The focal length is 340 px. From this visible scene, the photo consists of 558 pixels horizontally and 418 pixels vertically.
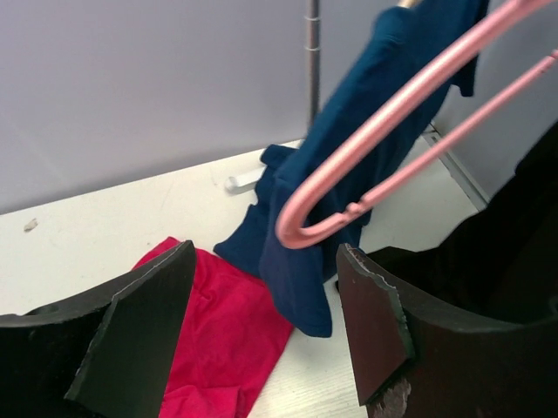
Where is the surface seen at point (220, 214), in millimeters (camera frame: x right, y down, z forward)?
(-114, 1, 658)

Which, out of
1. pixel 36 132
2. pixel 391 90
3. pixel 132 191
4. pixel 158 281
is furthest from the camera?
pixel 132 191

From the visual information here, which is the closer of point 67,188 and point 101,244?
point 101,244

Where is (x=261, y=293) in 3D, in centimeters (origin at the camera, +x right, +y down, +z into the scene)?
(-2.9, 12.7, 54.2)

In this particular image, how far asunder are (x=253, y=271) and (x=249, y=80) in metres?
0.348

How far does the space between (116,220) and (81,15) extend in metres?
0.357

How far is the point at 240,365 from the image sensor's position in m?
0.488

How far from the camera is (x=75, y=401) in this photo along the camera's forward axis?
6.9 centimetres

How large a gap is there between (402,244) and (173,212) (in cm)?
43.3

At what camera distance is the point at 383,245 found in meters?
0.587

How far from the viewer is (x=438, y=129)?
0.772 metres

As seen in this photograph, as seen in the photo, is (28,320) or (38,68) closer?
(28,320)

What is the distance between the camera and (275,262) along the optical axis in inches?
13.48

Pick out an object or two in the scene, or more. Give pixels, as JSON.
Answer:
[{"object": "pink hanger", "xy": [301, 222]}]

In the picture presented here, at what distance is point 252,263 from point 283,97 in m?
0.337

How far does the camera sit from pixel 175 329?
0.414 ft

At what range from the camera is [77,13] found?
0.479 meters

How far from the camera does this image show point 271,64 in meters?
0.616
